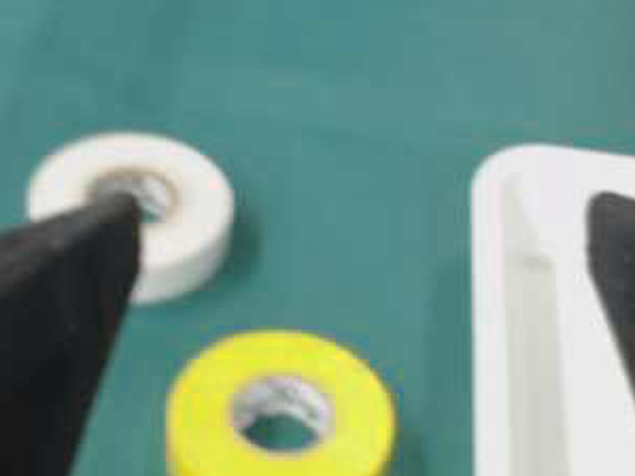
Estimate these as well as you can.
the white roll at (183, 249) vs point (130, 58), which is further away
point (130, 58)
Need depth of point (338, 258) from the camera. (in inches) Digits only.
21.4
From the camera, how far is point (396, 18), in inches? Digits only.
26.2
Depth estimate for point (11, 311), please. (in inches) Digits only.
4.6
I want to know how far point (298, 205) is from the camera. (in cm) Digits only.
56.1
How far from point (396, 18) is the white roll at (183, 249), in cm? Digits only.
21.5
